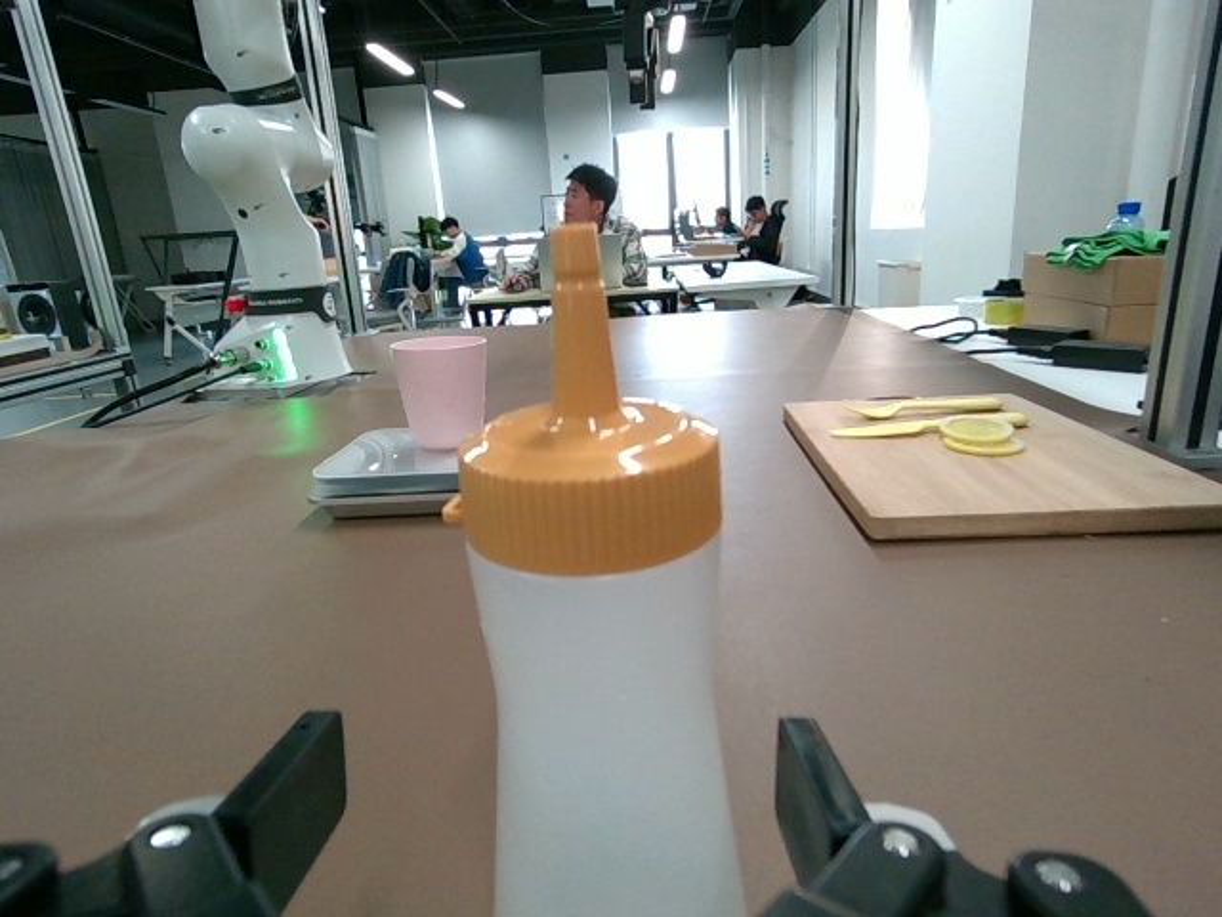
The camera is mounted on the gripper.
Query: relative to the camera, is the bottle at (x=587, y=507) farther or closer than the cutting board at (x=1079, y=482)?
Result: closer
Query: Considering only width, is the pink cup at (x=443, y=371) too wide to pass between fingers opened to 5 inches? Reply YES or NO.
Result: NO
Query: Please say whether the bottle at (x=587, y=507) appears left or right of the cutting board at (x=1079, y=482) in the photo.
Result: left
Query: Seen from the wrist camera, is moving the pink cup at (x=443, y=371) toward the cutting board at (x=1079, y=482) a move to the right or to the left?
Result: right
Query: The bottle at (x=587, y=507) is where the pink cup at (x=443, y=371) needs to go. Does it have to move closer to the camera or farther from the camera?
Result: closer
